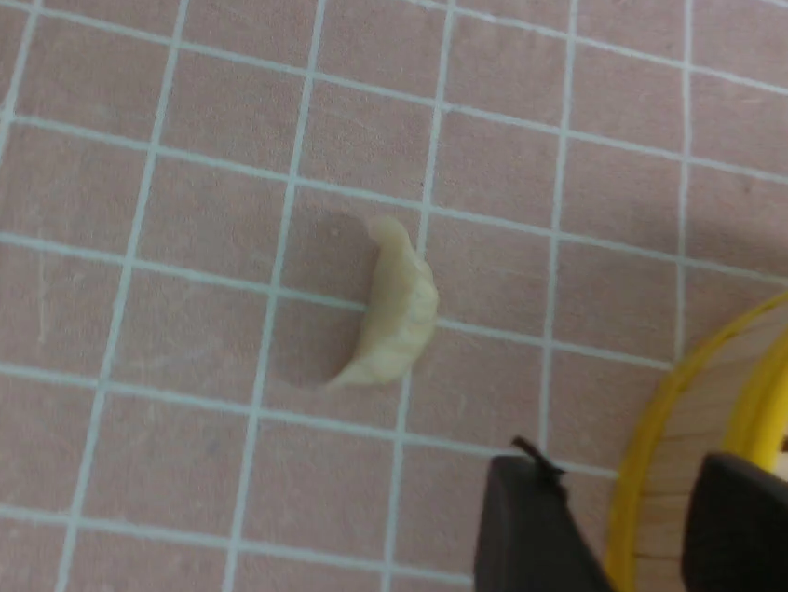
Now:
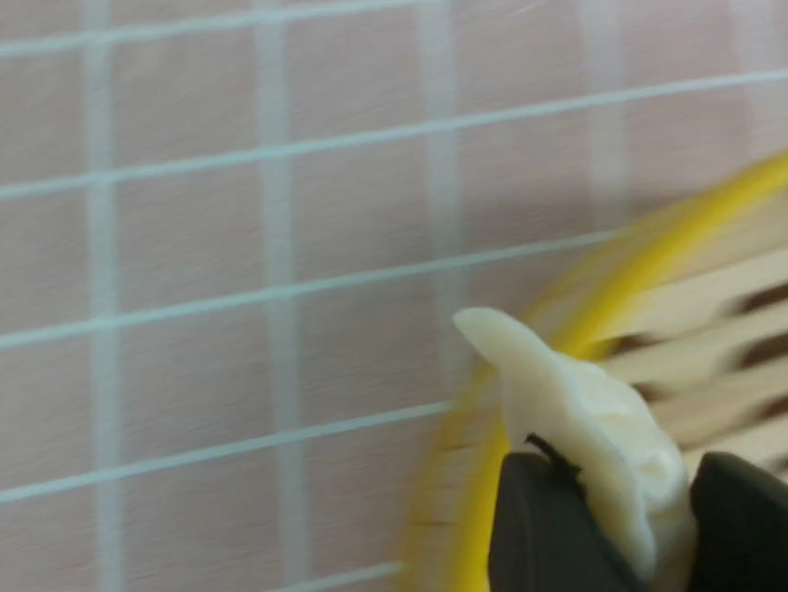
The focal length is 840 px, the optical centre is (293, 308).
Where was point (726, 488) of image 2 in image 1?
on the gripper
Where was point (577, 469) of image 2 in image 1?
on the gripper
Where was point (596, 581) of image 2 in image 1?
on the gripper
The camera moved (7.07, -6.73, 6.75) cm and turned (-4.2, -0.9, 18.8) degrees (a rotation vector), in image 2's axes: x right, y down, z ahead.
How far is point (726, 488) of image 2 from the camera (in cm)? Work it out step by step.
Match in image 1: it moves with the camera, so can't triangulate
Estimated depth ≈ 10.5 cm
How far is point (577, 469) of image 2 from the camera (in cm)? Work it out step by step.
Match in image 1: it moves with the camera, so can't triangulate
Estimated depth ≈ 10.8 cm
